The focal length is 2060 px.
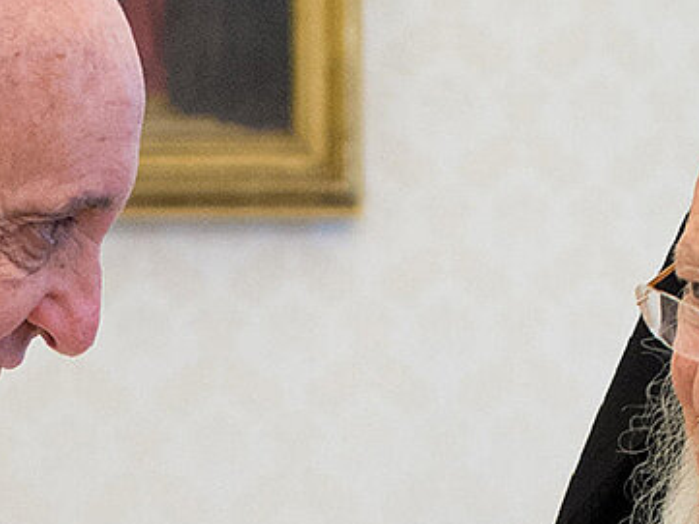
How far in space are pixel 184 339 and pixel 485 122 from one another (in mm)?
1001

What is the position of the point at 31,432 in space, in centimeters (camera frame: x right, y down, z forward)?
(-84, 45, 543)

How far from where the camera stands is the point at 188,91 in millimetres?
5432

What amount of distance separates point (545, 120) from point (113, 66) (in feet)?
13.4

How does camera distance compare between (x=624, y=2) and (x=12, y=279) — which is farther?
(x=624, y=2)

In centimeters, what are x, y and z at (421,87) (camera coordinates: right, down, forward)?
(19, -47, 559)

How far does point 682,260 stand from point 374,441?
358 cm

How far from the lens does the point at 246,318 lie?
5531mm

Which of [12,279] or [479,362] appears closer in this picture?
[12,279]

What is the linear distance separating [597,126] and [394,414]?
958 mm

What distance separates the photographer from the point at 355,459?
18.3 ft

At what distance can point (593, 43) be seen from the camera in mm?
5654

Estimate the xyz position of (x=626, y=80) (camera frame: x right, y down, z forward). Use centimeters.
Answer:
(75, -49, 567)

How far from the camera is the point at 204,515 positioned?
551 cm

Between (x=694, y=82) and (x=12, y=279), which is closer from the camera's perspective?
(x=12, y=279)

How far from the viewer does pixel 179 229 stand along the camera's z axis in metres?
5.50

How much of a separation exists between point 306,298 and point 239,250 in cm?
22

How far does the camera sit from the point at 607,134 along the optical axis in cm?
566

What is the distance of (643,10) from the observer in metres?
5.68

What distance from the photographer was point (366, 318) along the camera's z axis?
5.58 meters

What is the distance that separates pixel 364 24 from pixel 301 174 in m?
0.46
